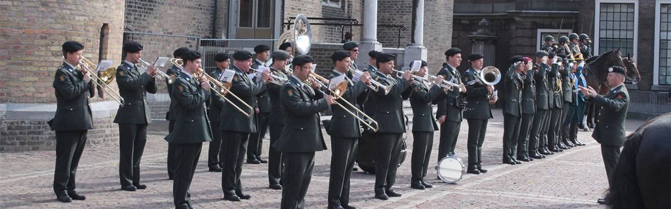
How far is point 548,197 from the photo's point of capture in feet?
37.2

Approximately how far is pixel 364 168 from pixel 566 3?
79.7 feet

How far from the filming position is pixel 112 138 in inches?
611

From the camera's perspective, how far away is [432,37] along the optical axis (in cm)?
3083

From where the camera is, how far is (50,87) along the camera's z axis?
48.6 feet

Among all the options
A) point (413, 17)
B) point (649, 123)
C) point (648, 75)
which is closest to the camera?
point (649, 123)

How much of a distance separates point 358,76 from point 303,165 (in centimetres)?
150

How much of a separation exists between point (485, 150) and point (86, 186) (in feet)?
28.1

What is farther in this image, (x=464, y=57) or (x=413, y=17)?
(x=464, y=57)

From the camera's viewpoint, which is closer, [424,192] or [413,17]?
[424,192]

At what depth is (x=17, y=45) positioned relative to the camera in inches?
567

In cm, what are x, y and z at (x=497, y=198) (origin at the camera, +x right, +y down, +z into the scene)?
(193, 111, 1113)

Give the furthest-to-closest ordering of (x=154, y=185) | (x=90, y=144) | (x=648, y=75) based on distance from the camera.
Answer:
(x=648, y=75) → (x=90, y=144) → (x=154, y=185)

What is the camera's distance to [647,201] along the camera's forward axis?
4.44m

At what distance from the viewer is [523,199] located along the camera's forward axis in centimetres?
1113

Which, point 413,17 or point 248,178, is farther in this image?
point 413,17

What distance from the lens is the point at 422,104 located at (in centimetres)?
1165

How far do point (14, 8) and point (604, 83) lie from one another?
1374cm

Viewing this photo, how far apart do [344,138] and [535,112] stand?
6764mm

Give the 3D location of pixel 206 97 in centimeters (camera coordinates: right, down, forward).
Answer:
(-133, -7, 966)

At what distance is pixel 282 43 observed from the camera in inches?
599

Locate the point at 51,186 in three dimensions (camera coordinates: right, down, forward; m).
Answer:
(-3.34, 0.97, 10.98)

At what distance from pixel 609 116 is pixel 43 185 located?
6.72 metres
